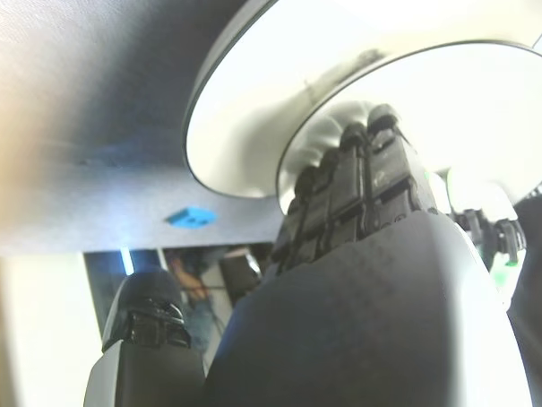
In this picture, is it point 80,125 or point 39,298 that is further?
point 39,298

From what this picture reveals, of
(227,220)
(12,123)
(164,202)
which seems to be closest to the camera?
(12,123)

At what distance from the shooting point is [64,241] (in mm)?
240

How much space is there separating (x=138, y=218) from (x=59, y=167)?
0.101 m

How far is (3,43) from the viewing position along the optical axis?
9.0 centimetres

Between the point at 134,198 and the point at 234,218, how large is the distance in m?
0.144

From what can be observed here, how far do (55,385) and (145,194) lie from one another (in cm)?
38.3

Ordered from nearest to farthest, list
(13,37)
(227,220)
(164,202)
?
(13,37) → (164,202) → (227,220)

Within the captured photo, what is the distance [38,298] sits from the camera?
1.448 ft

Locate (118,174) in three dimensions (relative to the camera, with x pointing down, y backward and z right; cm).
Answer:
(-1.7, -17.9, -8.9)

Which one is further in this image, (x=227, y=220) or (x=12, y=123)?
(x=227, y=220)

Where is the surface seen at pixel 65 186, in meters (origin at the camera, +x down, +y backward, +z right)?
(-0.010, -0.171, -0.115)

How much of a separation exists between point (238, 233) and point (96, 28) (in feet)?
1.115

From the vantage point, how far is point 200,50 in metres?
0.118

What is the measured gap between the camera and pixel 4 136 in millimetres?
123

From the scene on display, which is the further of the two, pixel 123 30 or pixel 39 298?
pixel 39 298

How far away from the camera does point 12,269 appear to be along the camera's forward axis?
0.446 meters

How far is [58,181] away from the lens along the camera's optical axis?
16.5 cm

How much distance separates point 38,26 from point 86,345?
48.4 centimetres

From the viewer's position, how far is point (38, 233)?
21.2 cm

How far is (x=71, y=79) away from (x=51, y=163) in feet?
0.192

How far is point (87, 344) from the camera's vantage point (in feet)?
1.448

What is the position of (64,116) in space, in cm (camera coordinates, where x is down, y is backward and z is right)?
(-3.5, -12.5, -8.4)
